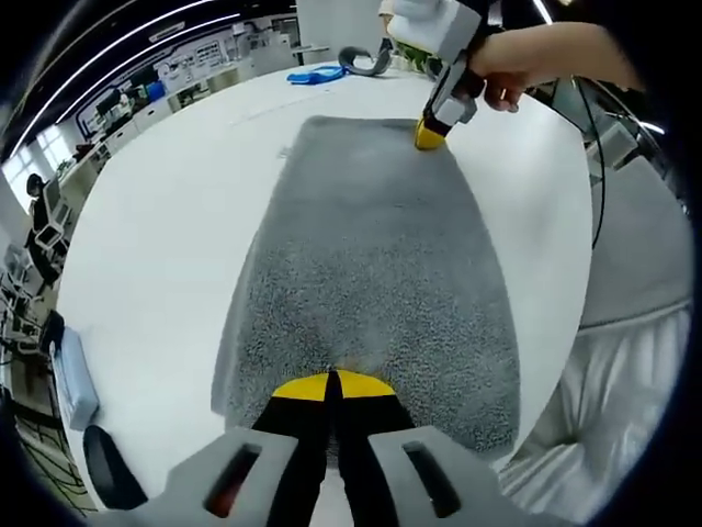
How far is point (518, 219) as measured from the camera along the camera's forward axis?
0.191 metres

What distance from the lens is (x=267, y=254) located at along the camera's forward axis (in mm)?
162

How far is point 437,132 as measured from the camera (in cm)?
19.6

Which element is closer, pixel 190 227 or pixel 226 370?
pixel 226 370

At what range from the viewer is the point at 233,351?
12.5cm

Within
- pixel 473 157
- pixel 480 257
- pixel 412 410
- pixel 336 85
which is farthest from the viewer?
pixel 336 85

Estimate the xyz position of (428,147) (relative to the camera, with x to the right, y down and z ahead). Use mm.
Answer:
(94, -130, 218)

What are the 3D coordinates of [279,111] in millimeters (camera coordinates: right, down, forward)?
(-122, -302, 368)

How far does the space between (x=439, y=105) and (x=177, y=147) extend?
476mm

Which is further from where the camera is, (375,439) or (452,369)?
(452,369)

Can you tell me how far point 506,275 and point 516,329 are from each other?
0.047m

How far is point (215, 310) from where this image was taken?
0.501 ft

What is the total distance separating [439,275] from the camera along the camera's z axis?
141 mm

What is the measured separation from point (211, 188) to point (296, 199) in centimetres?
13.1

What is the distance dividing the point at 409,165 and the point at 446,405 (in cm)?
20.2

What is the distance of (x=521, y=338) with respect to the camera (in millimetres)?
128

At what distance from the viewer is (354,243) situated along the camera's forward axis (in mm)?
160

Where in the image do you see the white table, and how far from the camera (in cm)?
(165, 221), 21.4 cm
